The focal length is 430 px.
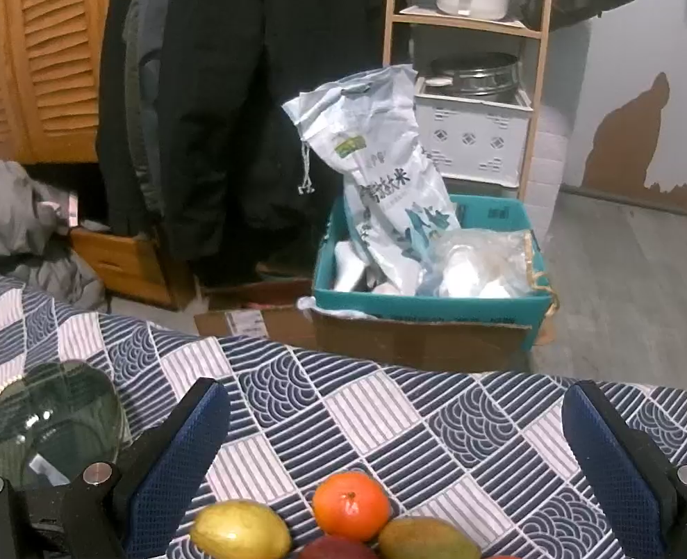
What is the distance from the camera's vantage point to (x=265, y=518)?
0.305 metres

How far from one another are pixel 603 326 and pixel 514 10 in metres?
0.834

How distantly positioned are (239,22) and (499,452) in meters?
0.668

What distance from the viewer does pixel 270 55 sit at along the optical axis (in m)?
0.599

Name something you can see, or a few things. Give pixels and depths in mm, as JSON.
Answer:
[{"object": "rice bag", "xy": [374, 165], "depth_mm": 635}, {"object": "green-yellow mango", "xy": [428, 551], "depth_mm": 277}, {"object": "yellow mango", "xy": [240, 532], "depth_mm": 289}, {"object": "teal crate", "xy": [430, 304], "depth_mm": 595}, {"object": "navy-and-white patterned tablecloth", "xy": [415, 415], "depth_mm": 425}]

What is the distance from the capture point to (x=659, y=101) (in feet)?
3.928

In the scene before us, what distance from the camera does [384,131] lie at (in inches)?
25.60

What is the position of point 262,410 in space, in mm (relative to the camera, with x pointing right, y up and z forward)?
(-89, -139, 438)

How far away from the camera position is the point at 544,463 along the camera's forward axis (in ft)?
1.225

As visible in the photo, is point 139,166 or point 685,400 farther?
point 139,166

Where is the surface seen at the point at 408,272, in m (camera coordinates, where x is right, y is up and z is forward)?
(0.099, 0.010, 0.656)

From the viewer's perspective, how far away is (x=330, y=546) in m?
0.278

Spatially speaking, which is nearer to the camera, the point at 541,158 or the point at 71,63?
the point at 71,63

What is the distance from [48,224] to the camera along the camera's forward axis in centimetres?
88.9

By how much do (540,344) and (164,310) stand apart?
981 millimetres

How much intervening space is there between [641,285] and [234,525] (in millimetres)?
1326

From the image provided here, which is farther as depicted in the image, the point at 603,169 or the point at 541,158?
the point at 603,169

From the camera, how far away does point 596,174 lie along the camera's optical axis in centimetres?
147.3
